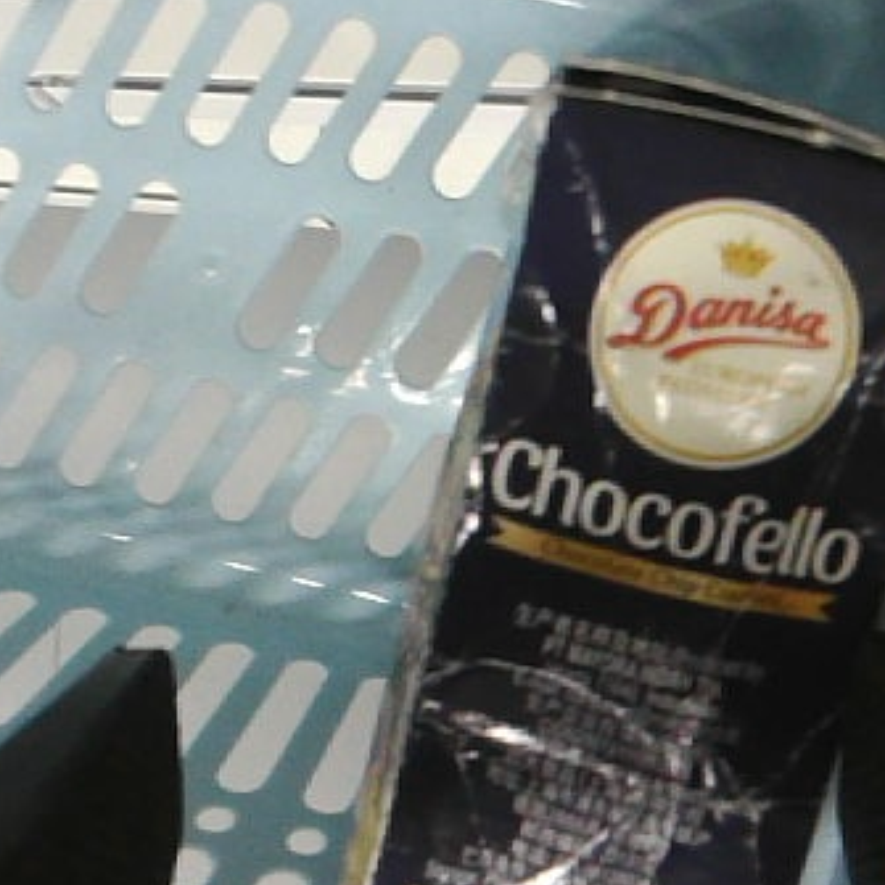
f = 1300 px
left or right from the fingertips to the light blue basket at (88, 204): Left.
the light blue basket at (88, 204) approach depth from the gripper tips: 18.1 cm.
